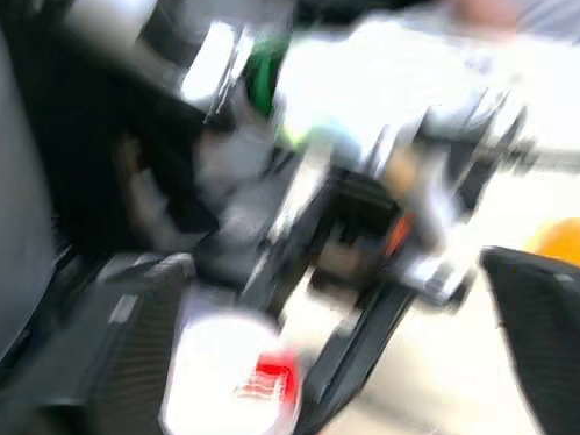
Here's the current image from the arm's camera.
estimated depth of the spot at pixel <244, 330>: 0.149 meters
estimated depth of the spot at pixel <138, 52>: 0.294 meters
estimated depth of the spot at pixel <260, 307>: 0.172 meters
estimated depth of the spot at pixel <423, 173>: 0.164 meters
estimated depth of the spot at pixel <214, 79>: 0.302 meters
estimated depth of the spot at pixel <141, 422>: 0.070 meters
